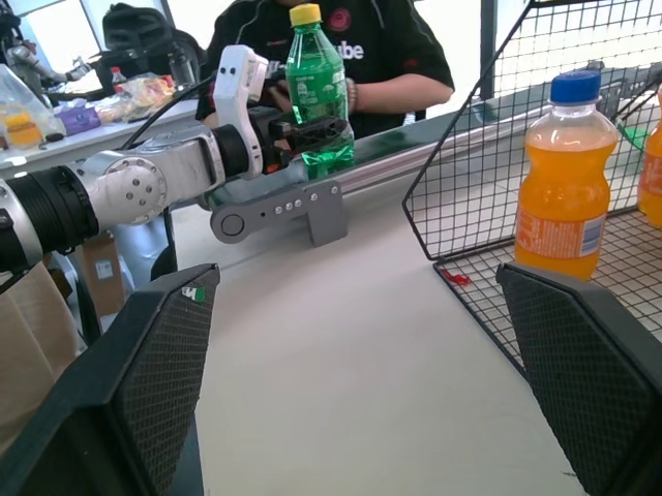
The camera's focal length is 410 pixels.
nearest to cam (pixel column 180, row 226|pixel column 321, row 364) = pixel column 321, row 364
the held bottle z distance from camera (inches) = 17
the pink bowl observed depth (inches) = Not in the image
